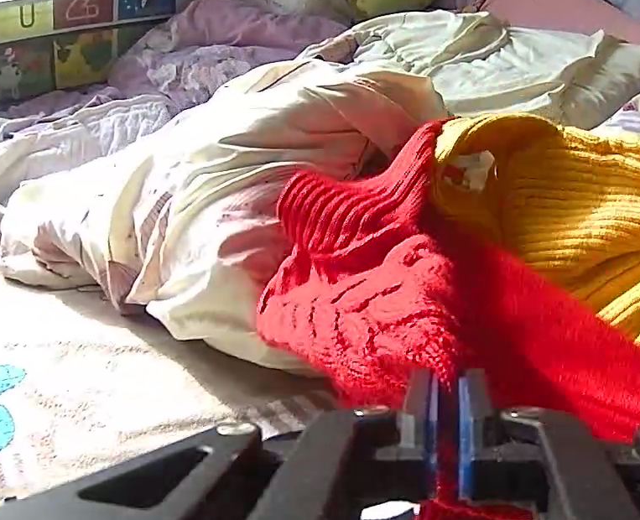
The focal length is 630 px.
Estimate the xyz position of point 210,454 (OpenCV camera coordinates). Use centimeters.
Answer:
(-1.7, 2.9, 9.0)

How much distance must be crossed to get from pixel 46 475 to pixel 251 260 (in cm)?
27.9

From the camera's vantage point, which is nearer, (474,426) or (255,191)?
(474,426)

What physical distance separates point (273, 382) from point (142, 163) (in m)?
0.302

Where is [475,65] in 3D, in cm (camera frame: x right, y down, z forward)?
(21.6, -28.0, 84.5)

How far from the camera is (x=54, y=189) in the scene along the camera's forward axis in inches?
35.46

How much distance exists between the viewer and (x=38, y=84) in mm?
1475

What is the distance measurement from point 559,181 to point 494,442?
0.403 metres

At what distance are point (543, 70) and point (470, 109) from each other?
154mm

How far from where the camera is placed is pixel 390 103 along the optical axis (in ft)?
1.959

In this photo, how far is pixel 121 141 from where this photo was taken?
1.192 m

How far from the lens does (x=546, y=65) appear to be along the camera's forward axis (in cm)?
79.3

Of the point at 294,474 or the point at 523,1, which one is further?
the point at 523,1

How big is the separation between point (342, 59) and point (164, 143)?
427mm

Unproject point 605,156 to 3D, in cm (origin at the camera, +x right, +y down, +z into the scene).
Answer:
(21.8, -8.0, 44.1)

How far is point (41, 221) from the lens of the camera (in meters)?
0.850

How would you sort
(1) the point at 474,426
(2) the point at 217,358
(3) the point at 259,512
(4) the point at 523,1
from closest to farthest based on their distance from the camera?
(3) the point at 259,512
(1) the point at 474,426
(2) the point at 217,358
(4) the point at 523,1

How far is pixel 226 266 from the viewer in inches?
22.04

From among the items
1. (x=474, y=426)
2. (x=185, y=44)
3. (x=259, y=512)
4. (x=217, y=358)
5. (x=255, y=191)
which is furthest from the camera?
(x=185, y=44)

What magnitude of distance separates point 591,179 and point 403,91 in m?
0.227

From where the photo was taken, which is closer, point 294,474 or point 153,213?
point 294,474

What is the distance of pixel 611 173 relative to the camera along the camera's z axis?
0.436 m

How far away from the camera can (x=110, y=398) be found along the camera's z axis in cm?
61.5
